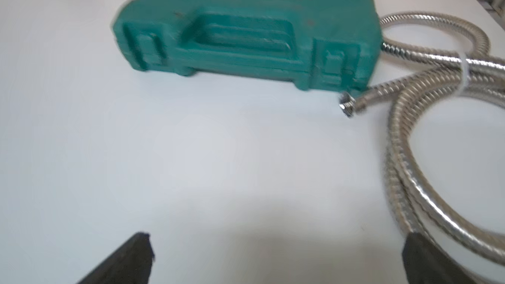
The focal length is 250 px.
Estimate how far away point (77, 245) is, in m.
0.157
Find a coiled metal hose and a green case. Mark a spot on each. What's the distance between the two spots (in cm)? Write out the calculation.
Coiled metal hose: at (495, 89), depth ≈ 22.7 cm
Green case: at (246, 18), depth ≈ 24.5 cm
Gap in the image plane ≈ 23.5 cm
Depth gap = 24.5 - 22.7 = 1.8 cm
Distance = √(gap in the image plane² + depth gap²) = √(23.5² + 1.8²) = 23.6 cm
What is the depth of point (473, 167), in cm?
19.1
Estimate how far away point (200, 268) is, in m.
0.150
